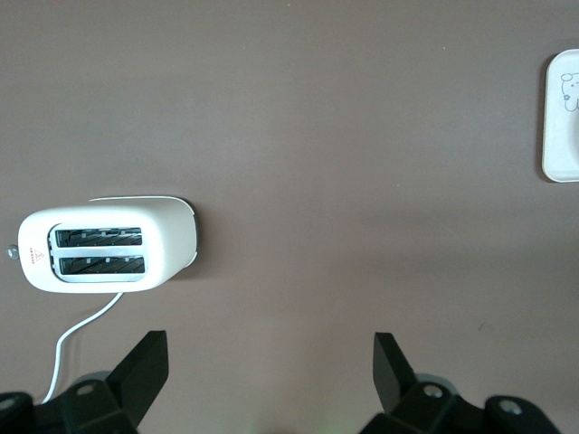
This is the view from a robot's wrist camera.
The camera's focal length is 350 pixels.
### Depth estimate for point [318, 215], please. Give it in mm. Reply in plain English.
I'd say 641 millimeters.

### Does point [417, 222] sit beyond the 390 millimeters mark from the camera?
Yes

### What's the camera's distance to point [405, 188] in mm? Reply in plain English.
Around 629 millimeters.

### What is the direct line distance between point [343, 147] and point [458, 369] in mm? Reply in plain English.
That's roughly 478 millimeters.

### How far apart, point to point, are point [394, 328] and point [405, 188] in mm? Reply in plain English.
Roughly 266 millimeters in a straight line.

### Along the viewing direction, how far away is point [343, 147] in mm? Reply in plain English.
Roughly 624 millimeters.

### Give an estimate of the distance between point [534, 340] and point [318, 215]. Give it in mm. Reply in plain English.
Looks like 473 millimeters.

